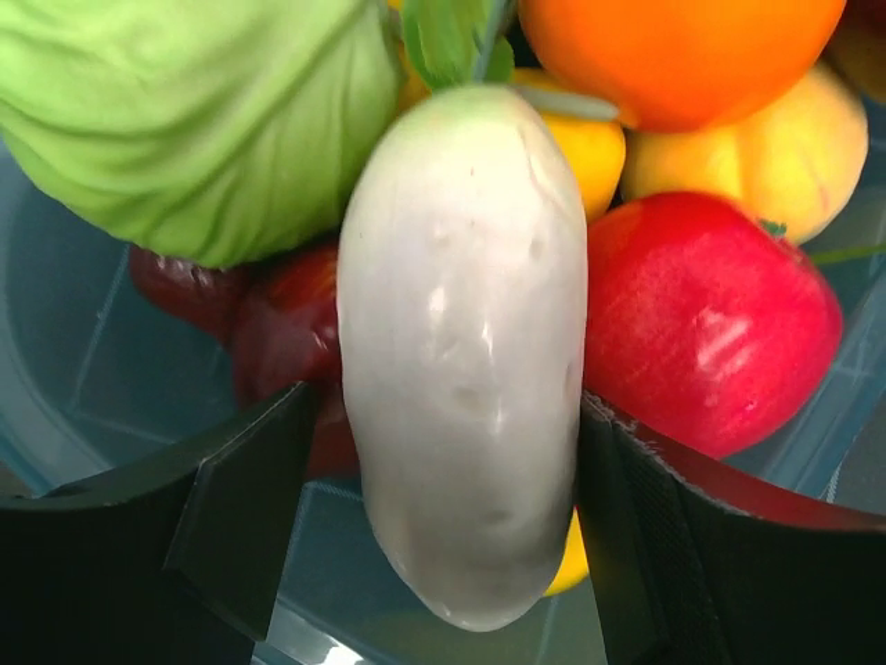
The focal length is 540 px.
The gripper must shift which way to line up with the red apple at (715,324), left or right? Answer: right
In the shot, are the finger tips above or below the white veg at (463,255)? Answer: below
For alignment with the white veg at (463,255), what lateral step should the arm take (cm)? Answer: right by 0.6cm
